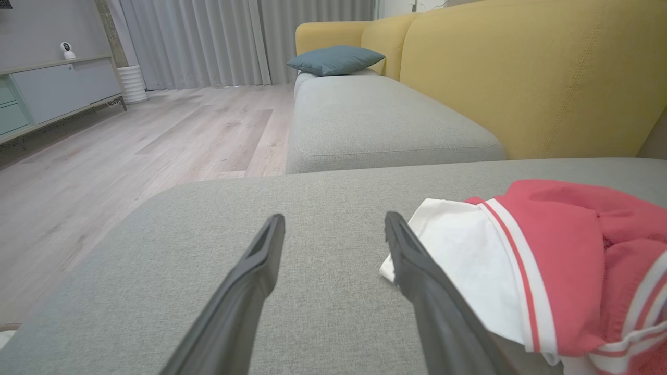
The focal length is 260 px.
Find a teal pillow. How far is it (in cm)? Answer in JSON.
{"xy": [339, 60], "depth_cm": 154.4}
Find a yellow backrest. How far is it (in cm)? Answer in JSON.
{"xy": [547, 66], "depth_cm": 55.2}
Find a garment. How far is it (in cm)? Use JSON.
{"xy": [550, 251], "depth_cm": 18.6}
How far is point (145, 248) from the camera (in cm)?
29.4
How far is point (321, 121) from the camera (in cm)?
72.9
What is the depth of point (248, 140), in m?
1.64
